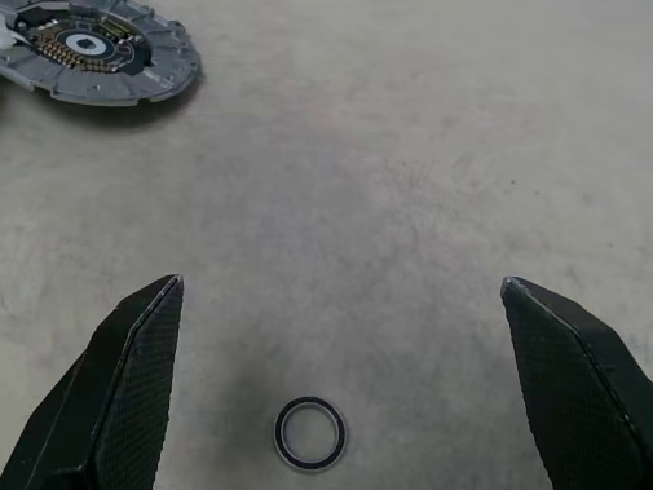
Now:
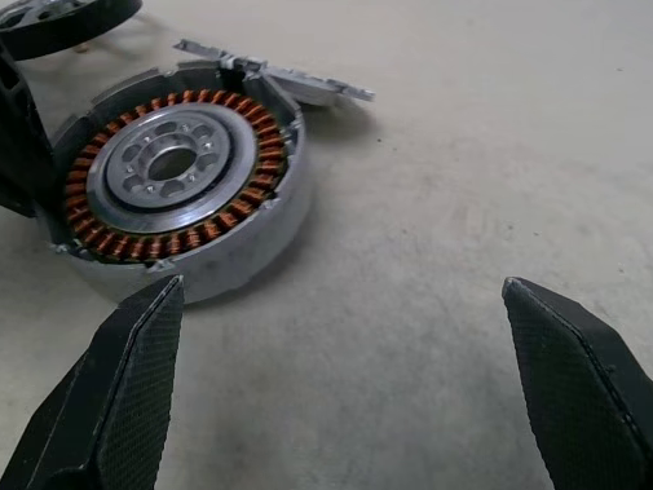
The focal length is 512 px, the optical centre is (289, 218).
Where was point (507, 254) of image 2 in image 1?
[499, 204]
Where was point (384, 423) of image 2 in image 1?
[323, 320]
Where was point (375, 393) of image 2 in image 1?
[324, 294]
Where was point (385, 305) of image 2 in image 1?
[361, 224]
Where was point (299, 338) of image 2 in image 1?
[271, 233]
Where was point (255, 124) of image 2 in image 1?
moved
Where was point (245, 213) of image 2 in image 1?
moved
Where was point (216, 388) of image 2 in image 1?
[186, 257]
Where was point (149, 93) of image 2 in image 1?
moved
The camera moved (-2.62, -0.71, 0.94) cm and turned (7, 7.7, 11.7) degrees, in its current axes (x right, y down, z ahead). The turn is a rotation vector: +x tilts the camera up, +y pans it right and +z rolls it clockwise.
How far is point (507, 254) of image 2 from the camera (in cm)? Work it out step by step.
Same point in image 1: (499, 204)
Lens distortion: small
With the camera's turn undone = (499, 204) rotated by (-7, -7.7, -11.7) degrees = (422, 232)
Shift in x = 422 - 507 = -85 px
Pixels from centre = 422 - 289 = 133 px
Depth = (focal length * move right - pixels from centre * move ahead) / shift = (512 * (-2.62) - 133 * 0.94) / (-85) = (-1341.44 - 125.02) / (-85) = -1466.46 / (-85) = 17.3 cm
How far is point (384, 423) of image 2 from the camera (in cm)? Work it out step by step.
Same point in image 1: (323, 320)
Lens distortion: small
With the camera's turn undone = (323, 320) rotated by (-7, -7.7, -11.7) degrees = (282, 384)
Shift in x = 282 - 384 = -102 px
Pixels from centre = 282 - 289 = -7 px
Depth = (focal length * move right - pixels from centre * move ahead) / shift = (512 * (-2.62) - (-7) * 0.94) / (-102) = (-1341.44 - (-6.58)) / (-102) = -1334.86 / (-102) = 13.1 cm
